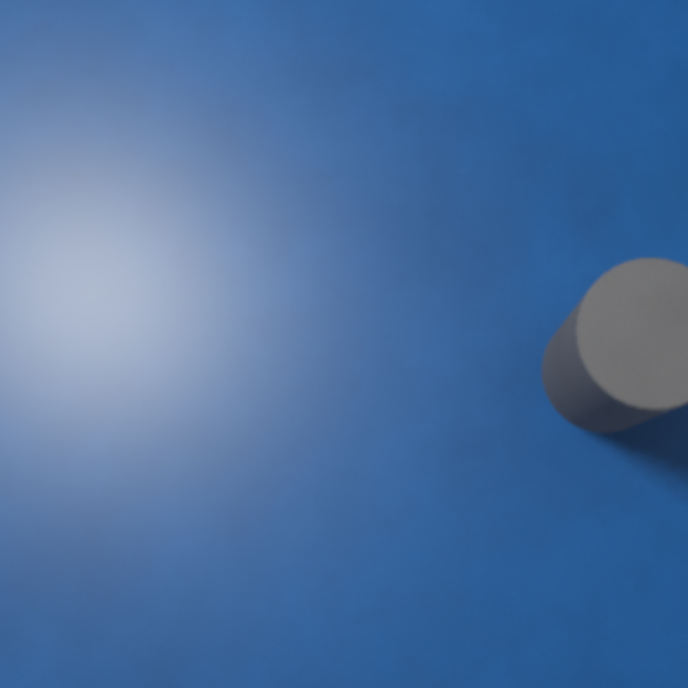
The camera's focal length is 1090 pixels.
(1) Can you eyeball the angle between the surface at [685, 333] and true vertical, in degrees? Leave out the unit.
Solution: 90
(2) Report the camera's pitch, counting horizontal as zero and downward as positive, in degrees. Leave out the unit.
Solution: 80
